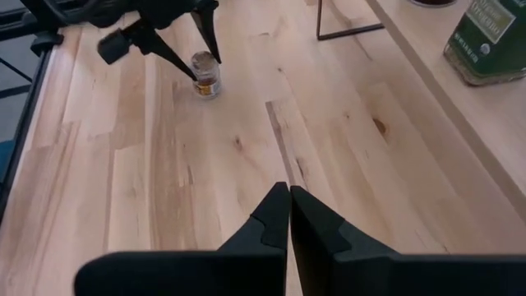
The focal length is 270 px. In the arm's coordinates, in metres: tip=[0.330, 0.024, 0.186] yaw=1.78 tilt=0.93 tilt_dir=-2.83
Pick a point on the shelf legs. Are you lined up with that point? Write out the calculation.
Shelf legs: pixel (349, 31)
Where the gripper would land if lowered vertically: (300, 269)
Offset right in the image ~ 0.108 m
Offset up in the image ~ 0.368 m
Image right, in the arm's axes = (cos(yaw), sin(yaw)) = (cos(1.78), sin(1.78)) = (-0.208, 0.978)
Image up, in the arm's axes = (-sin(yaw), cos(yaw)) = (-0.978, -0.208)
Move = offset right * image right + offset up * image up = 0.108 * (-0.208, 0.978) + 0.368 * (-0.978, -0.208) = (-0.382, 0.029) m
New position = tip + move = (0.330, 0.024) + (-0.382, 0.029) = (-0.052, 0.053) m
Distance to move = sqrt((-0.382)**2 + 0.029**2) = 0.383 m
Lined up (within 0.02 m)? 0.383 >= 0.02, so no
